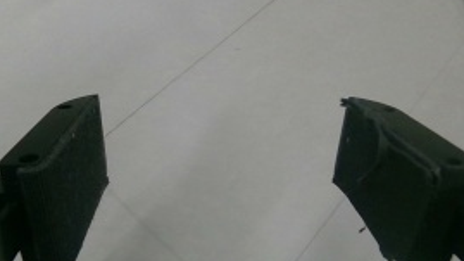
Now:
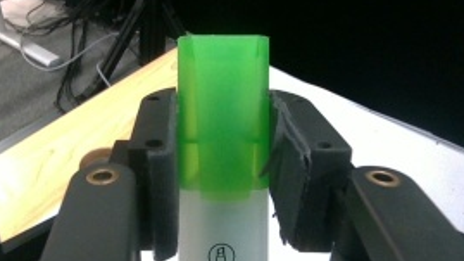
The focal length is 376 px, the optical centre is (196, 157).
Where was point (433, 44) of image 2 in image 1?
out of view
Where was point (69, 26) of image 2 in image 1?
out of view
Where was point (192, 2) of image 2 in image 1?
out of view
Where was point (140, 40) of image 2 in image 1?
out of view
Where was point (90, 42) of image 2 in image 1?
out of view
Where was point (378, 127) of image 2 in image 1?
out of view
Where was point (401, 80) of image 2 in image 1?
out of view
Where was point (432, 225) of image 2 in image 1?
on the gripper
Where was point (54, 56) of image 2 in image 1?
out of view
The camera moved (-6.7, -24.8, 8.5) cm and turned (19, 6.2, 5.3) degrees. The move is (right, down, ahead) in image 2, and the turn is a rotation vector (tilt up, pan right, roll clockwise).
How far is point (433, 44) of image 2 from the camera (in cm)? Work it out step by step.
Same point in image 1: out of view, so can't triangulate
Depth ≈ 98.8 cm
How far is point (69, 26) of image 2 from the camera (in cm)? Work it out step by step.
Same point in image 1: out of view, so can't triangulate
Depth ≈ 186.1 cm
